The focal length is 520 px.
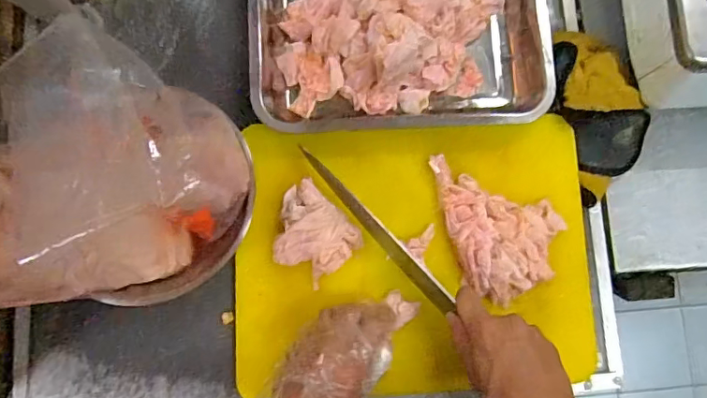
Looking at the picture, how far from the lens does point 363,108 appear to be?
55.2 cm

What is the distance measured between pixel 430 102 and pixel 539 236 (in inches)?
7.16

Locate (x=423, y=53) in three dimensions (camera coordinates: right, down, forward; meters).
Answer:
(0.073, -0.150, 0.535)

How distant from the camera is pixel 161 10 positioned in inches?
23.07

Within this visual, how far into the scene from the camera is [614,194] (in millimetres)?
563

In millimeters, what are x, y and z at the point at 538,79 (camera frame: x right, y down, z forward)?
(197, -127, 540)

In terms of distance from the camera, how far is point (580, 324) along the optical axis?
0.523m

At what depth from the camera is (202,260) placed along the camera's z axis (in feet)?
1.716

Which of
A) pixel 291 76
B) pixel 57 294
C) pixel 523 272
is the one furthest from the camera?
pixel 291 76

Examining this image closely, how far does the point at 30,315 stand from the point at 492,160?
49.2 cm

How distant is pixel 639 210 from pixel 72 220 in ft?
1.839

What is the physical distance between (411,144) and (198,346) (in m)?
0.299

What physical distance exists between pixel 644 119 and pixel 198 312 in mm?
516

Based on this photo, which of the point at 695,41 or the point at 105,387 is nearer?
the point at 695,41

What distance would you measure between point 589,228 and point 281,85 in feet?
1.188

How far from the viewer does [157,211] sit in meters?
0.503

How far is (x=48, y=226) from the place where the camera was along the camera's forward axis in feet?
1.433

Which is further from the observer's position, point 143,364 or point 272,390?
point 143,364

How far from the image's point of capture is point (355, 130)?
0.551 m

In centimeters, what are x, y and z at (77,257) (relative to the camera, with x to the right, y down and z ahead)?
(-22.8, 4.9, 45.3)

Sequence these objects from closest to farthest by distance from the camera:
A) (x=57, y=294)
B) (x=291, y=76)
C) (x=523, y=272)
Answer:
1. (x=57, y=294)
2. (x=523, y=272)
3. (x=291, y=76)

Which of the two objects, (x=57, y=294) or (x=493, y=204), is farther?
(x=493, y=204)

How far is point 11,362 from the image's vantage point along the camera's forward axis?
53.5 cm
